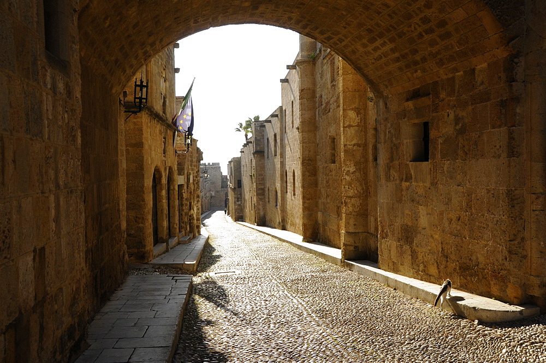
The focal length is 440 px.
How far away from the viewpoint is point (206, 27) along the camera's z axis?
8422mm

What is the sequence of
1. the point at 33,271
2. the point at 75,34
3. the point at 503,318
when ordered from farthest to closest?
1. the point at 503,318
2. the point at 75,34
3. the point at 33,271

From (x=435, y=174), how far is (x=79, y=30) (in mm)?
5645

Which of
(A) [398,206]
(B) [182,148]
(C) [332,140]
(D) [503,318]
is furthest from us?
(B) [182,148]

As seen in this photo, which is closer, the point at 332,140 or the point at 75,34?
the point at 75,34

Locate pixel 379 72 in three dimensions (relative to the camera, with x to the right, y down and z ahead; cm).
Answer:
(205, -209, 849)

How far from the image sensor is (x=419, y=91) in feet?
25.3

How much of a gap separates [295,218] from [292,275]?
931cm

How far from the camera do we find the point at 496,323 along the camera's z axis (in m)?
5.61

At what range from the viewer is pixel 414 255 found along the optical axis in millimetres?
8039

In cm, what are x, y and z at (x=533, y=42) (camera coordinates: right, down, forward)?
(321, -172, 545)

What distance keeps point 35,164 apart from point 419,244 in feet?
21.4

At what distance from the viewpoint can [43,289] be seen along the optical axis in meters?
3.21

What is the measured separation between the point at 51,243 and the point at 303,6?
582cm

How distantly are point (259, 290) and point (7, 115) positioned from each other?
6300 mm

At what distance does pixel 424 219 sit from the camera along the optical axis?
25.1 feet

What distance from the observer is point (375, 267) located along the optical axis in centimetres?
949

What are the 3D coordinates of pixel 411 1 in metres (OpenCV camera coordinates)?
(1.97, -2.56, 6.27)

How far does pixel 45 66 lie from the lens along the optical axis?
10.8 ft

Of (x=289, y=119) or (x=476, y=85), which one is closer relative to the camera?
(x=476, y=85)

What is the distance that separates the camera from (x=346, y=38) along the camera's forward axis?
27.1 ft

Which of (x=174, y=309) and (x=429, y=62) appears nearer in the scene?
(x=174, y=309)

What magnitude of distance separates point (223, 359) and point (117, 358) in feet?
3.99
